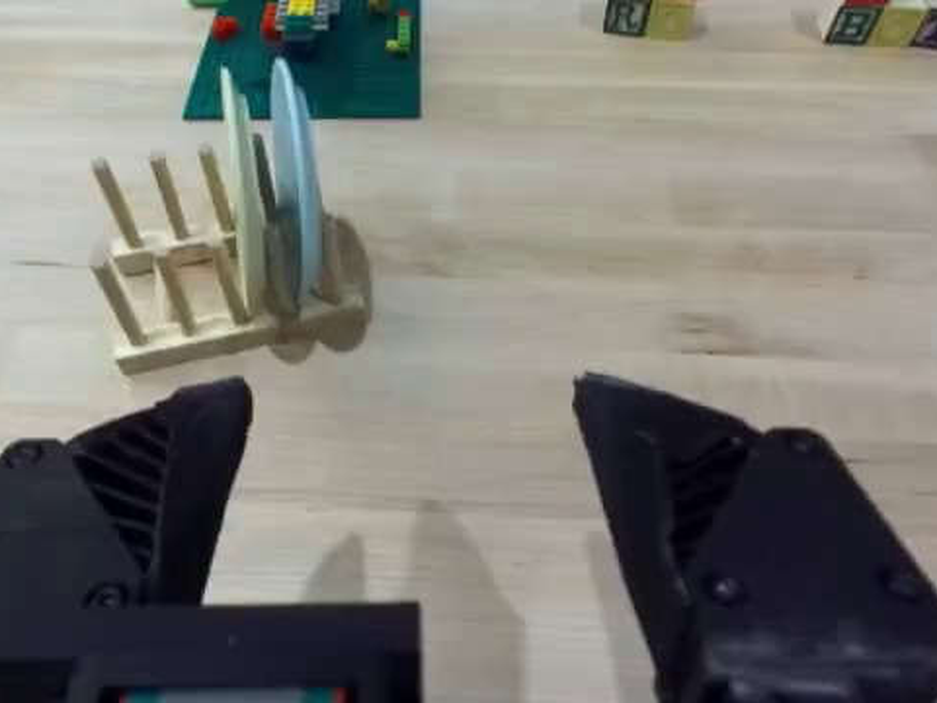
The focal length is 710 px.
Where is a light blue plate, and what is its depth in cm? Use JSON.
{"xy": [297, 194], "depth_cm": 29.9}
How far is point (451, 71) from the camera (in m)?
0.510
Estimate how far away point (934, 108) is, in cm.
47.6
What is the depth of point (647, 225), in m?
0.415
